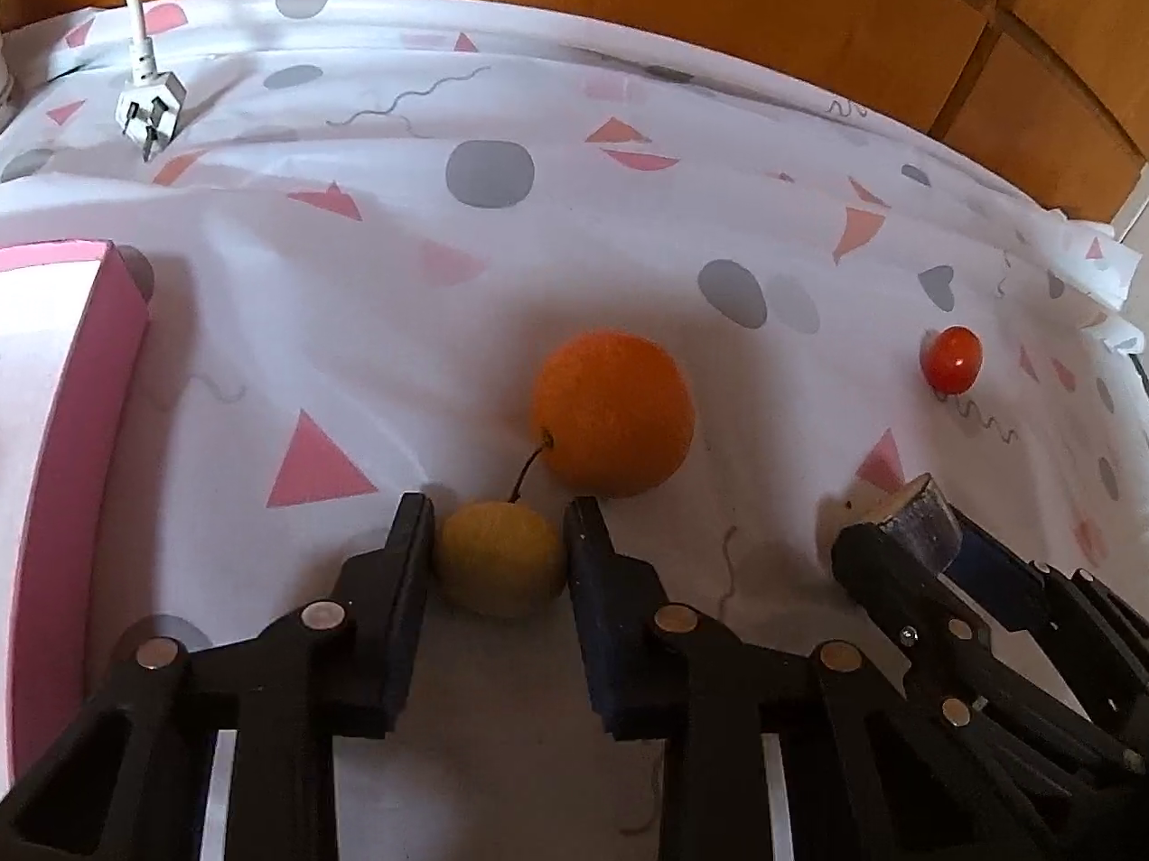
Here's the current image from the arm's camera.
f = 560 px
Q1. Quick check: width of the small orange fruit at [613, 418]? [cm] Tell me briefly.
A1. Somewhere near 3.7 cm.

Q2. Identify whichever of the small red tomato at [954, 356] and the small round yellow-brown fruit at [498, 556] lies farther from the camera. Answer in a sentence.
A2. The small red tomato is the more distant one.

